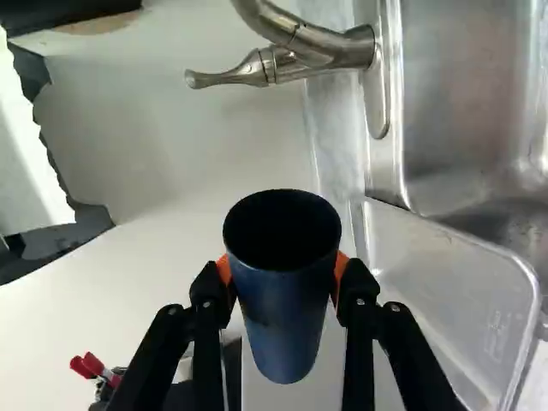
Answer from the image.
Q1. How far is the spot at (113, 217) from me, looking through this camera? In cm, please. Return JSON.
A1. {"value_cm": 41.8}

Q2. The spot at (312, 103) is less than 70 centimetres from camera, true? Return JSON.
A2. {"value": true}

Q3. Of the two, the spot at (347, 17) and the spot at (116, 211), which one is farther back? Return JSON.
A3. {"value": "spot at (116, 211)"}

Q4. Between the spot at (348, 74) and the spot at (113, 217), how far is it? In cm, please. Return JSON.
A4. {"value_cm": 54.2}

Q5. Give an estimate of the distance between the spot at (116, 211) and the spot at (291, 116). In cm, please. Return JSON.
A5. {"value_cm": 40.6}

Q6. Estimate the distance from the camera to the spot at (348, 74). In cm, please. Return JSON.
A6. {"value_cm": 38.2}

